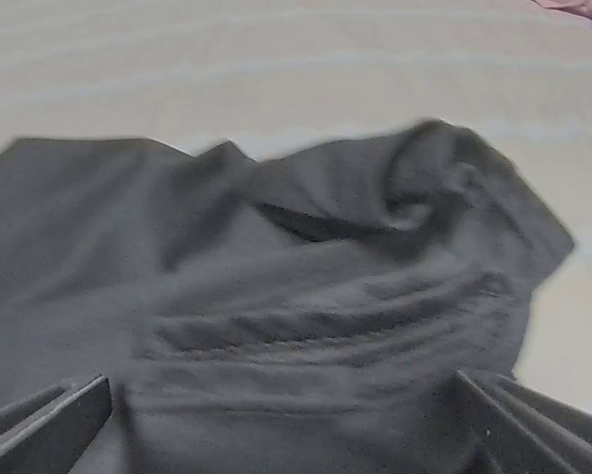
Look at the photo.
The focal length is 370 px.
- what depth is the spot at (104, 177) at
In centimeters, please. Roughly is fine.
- 14 centimeters
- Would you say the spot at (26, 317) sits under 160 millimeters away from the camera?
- yes
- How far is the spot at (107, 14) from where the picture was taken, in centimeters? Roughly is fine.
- 31 centimeters
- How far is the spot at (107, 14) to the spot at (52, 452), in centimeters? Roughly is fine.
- 40 centimeters
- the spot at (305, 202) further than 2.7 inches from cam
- yes
